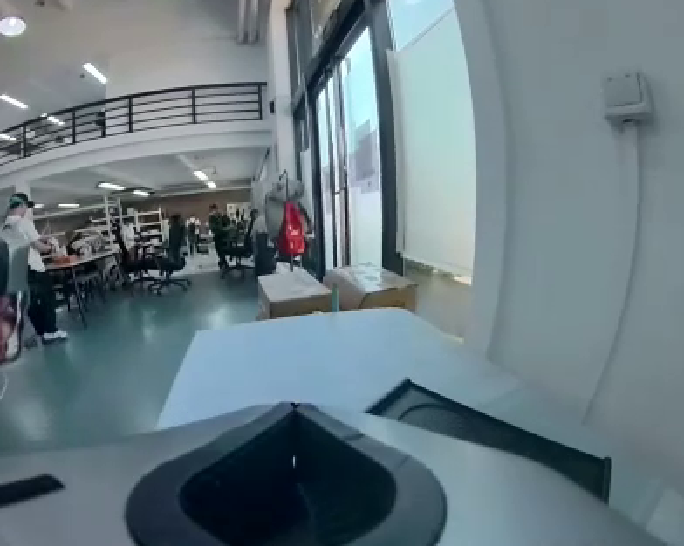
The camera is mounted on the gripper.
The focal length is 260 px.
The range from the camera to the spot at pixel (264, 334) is 0.63 m.
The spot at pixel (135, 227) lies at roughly 4.37 m from the camera.
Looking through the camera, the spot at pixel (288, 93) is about 3.44 m away.
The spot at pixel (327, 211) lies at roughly 2.88 m from the camera.
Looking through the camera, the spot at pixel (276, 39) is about 3.21 m away.
